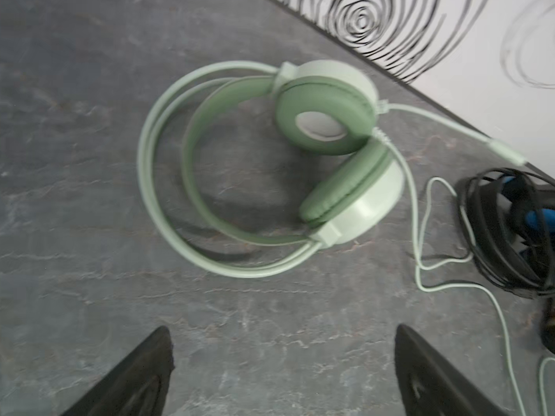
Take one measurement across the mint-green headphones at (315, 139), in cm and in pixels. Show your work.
Real size ≈ 15.9 cm
Edges: (282, 64), (358, 235)
Size in pixels = sqrt((358 - 282)^2 + (235 - 64)^2) = 187 px
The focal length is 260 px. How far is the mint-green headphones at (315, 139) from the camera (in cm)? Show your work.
Depth = focal length * real size / size in pixels = 260 * 15.9 / 187 = 22.1 cm
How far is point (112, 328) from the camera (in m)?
0.188
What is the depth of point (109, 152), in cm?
21.8
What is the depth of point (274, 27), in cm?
34.2
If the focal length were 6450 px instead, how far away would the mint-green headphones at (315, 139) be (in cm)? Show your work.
Depth = focal length * real size / size in pixels = 6450 * 15.9 / 187 = 548.4 cm
